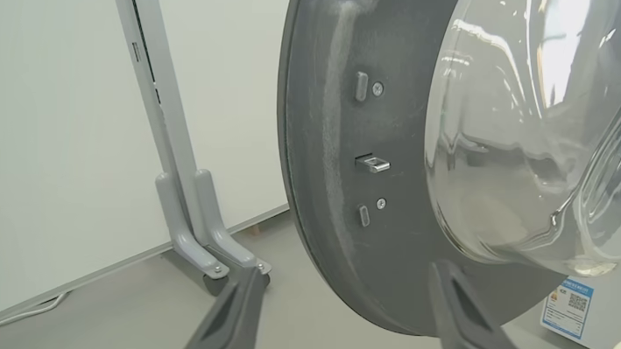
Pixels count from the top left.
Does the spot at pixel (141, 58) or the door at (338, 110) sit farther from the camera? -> spot at pixel (141, 58)
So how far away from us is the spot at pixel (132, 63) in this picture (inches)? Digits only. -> 36
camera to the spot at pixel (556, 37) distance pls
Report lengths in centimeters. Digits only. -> 28
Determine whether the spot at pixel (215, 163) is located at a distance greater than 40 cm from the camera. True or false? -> true
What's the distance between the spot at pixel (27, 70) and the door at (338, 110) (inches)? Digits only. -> 30
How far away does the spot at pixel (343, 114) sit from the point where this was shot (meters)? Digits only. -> 0.27
